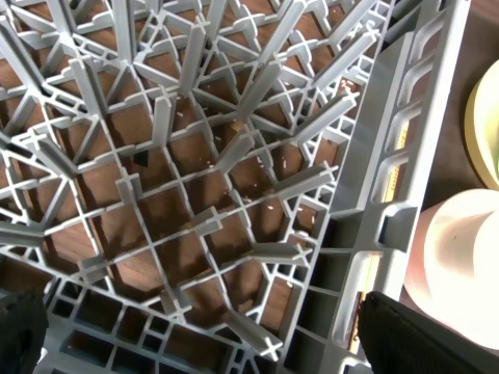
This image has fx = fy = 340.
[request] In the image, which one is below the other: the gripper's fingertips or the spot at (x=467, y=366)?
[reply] the spot at (x=467, y=366)
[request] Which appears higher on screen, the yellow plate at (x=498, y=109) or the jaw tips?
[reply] the yellow plate at (x=498, y=109)
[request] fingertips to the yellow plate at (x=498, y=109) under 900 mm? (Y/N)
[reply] Y
